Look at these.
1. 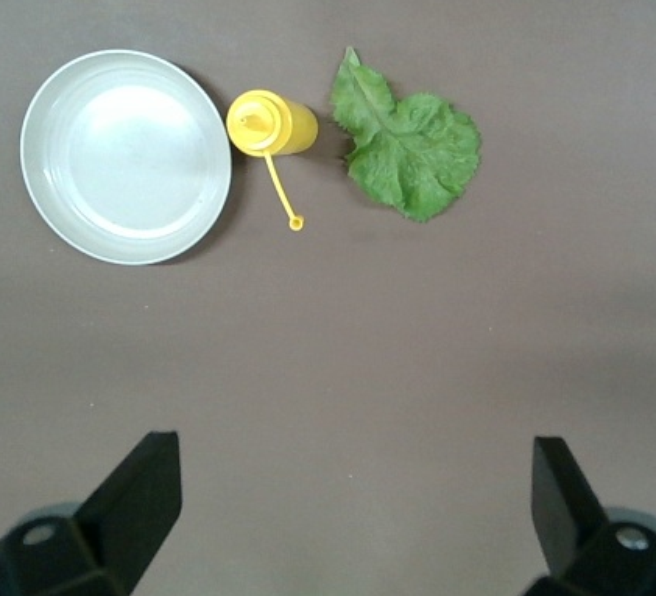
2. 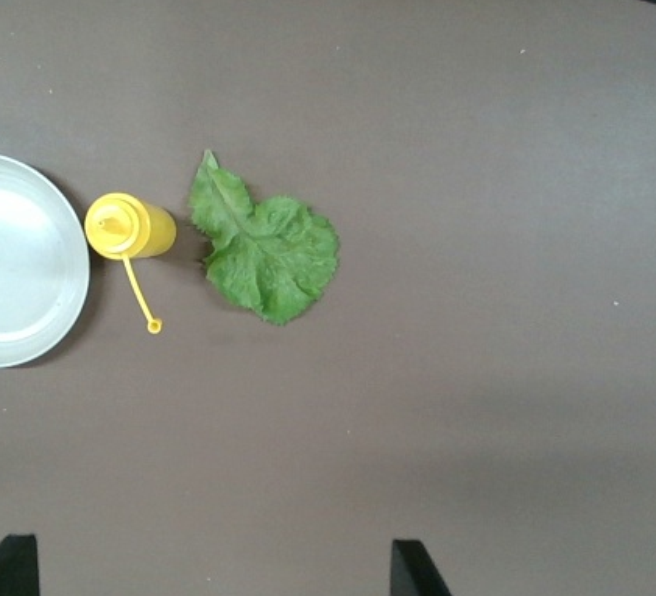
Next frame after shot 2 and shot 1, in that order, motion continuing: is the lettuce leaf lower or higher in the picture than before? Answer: higher
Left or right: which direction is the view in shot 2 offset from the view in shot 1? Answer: right
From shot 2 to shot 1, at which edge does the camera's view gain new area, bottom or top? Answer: bottom
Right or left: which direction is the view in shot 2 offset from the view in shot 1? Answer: right
